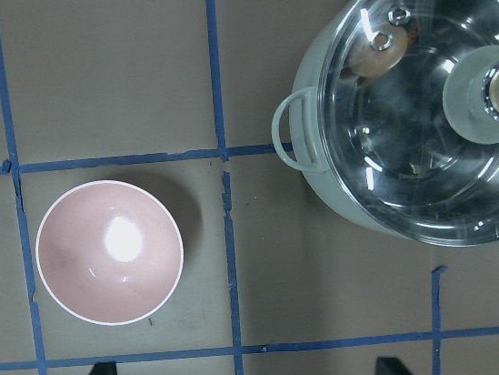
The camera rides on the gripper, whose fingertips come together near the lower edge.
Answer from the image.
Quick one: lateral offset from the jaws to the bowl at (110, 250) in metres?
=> 0.130 metres to the left
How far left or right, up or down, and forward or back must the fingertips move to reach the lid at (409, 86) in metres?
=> 0.185 metres to the right, then 0.161 metres up, then 0.285 metres forward
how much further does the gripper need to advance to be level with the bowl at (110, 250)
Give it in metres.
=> Approx. 0.322 metres
